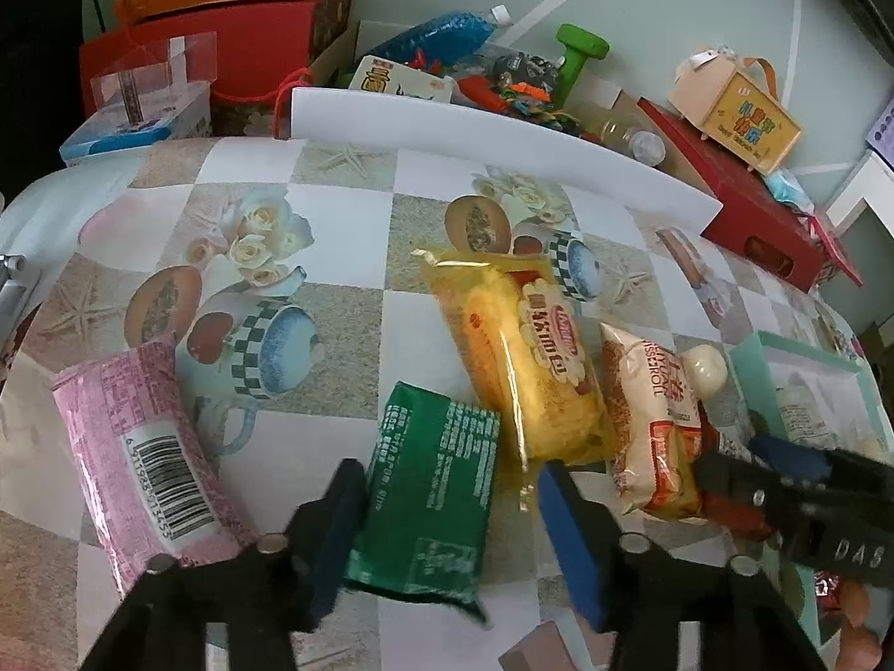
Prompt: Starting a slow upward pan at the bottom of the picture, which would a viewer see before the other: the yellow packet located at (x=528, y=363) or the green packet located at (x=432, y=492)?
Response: The green packet

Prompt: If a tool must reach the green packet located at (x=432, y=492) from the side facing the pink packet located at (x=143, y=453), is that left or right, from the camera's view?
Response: Left

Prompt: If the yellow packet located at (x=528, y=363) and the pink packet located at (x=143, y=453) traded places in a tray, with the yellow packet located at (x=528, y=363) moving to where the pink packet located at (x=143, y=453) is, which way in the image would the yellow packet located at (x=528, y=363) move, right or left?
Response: Left

